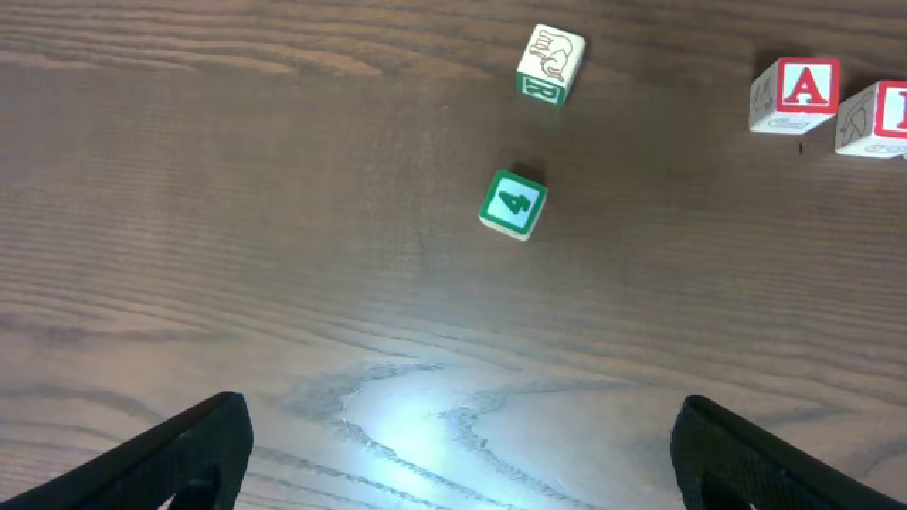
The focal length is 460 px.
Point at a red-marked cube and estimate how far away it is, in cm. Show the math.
Location: (795, 89)
Edge pixels: (793, 134), (795, 59)
Size in pixels = √((795 - 793)² + (134 - 59)²) = 75 px
Real size ≈ 4.0 cm
Distance = focal length · real size / size in pixels = 460 · 4.0 / 75 = 24.5 cm
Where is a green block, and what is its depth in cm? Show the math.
Location: (540, 89)
Edge pixels: (517, 82), (564, 97)
Size in pixels = √((564 - 517)² + (97 - 82)²) = 49 px
Real size ≈ 2.9 cm
Distance = focal length · real size / size in pixels = 460 · 2.9 / 49 = 27.2 cm
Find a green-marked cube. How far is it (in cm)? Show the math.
Location: (515, 200)
Edge pixels: (501, 231), (524, 179)
Size in pixels = √((524 - 501)² + (231 - 179)²) = 57 px
Real size ≈ 3.1 cm
Distance = focal length · real size / size in pixels = 460 · 3.1 / 57 = 25.0 cm
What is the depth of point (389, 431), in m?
0.285
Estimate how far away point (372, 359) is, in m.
0.290
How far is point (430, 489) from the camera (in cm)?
27.8
